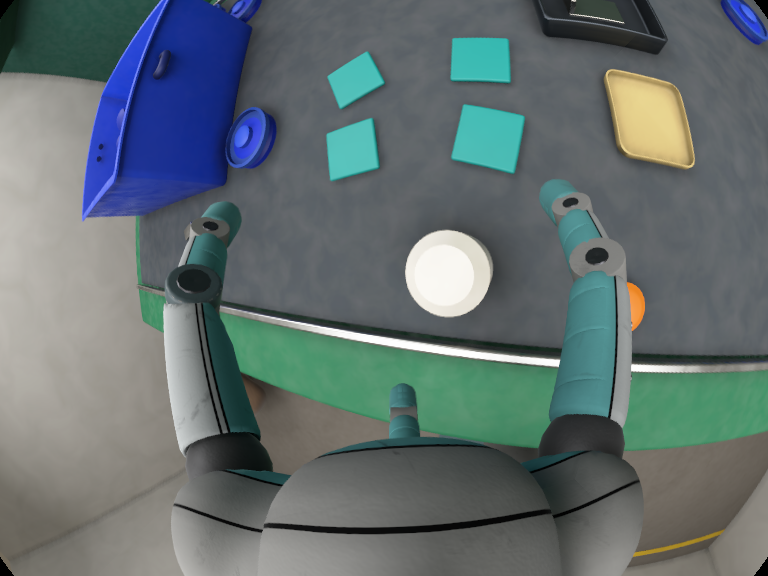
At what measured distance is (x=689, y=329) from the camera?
223 millimetres

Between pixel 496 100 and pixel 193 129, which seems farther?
pixel 193 129

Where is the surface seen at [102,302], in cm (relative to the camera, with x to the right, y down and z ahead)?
(-222.2, 11.4, 143.8)

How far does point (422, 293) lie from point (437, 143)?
211 millimetres

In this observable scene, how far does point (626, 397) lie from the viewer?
0.048 metres

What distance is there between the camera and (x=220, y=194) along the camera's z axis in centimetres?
53.6

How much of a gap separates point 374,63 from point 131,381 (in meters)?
2.788

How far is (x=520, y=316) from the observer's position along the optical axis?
332mm

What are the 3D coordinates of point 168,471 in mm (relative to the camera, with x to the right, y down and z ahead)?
(-2191, 1865, 1842)

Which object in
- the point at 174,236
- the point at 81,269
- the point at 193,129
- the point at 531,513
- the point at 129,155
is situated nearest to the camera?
the point at 531,513

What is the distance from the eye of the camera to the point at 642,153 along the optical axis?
0.225 metres

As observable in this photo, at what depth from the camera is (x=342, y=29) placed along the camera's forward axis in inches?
14.32

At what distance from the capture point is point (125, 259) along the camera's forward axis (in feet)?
5.314

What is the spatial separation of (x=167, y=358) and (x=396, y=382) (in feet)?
1.296

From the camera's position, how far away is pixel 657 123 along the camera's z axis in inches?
7.96

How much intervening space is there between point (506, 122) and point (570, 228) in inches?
11.14

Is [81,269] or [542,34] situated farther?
[81,269]

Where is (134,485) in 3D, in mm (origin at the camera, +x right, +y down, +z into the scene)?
(-2367, 1873, 1440)

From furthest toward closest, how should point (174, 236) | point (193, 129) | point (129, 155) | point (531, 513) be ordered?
point (174, 236) > point (193, 129) > point (129, 155) > point (531, 513)

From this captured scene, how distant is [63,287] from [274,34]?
228.8 centimetres

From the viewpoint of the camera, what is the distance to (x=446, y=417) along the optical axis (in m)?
0.402

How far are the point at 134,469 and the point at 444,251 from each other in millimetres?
3192

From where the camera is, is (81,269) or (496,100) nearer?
(496,100)
